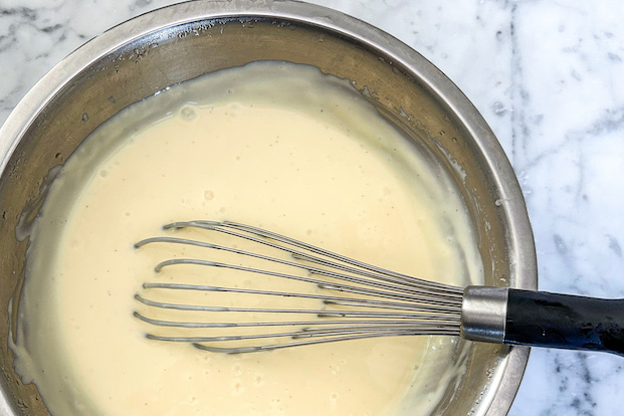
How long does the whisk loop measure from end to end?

14.3 centimeters.

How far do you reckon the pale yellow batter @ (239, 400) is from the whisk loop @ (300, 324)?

6.1 centimeters.

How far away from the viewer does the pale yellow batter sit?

48.9 centimeters.

